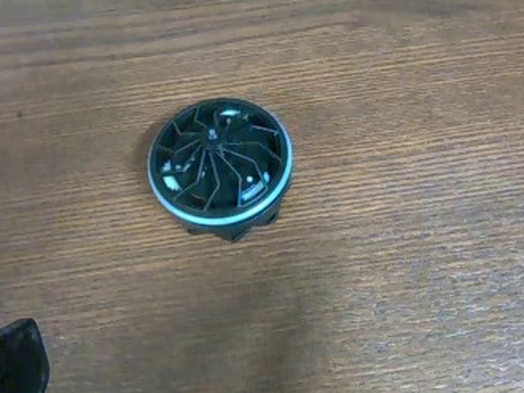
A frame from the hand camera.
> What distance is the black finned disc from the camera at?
18.9 centimeters
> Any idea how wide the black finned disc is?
5.2 centimeters
